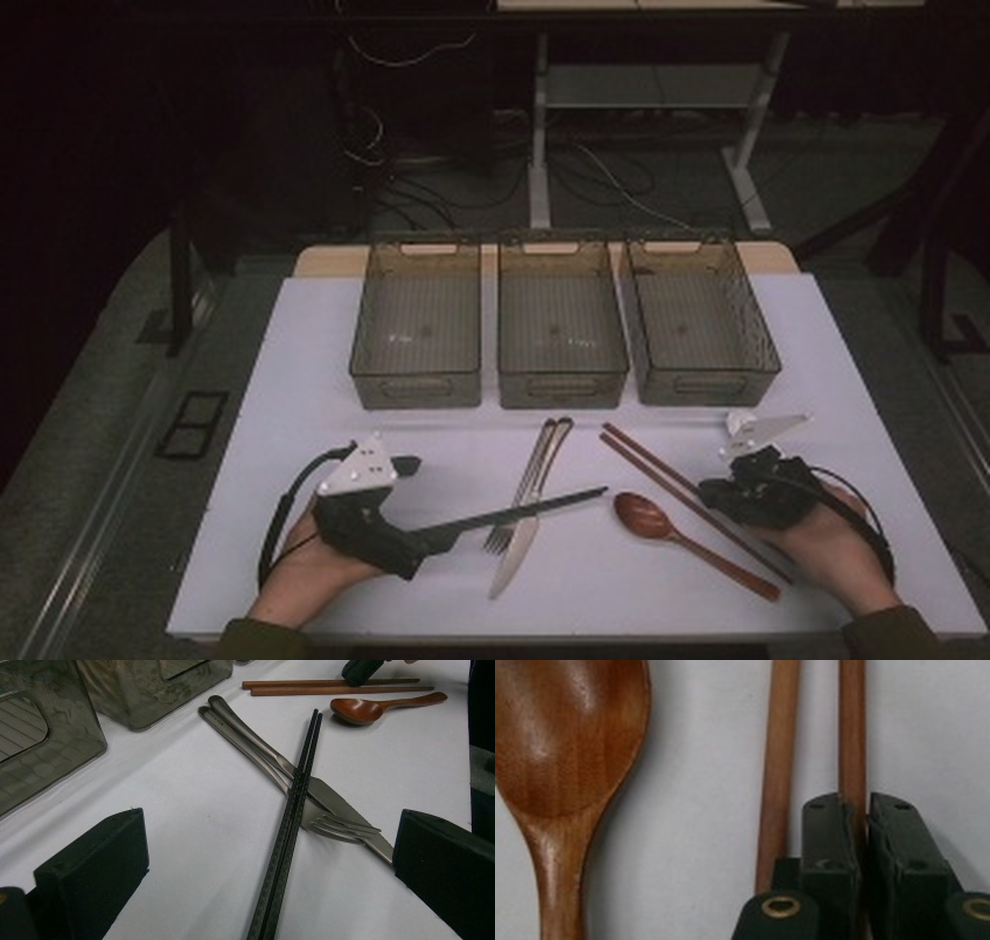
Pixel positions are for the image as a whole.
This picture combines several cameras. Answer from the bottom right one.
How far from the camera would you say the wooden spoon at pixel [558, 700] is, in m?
Depth: 0.111 meters.

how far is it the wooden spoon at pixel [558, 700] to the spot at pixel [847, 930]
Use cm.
About 8.1 centimeters.

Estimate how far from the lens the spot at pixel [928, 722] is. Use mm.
Close to 115 millimeters.

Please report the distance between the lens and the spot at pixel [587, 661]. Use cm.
About 11.2 centimeters from the camera.

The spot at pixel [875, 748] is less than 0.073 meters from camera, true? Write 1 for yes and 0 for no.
0

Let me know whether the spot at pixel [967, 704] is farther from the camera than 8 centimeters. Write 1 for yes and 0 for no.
1

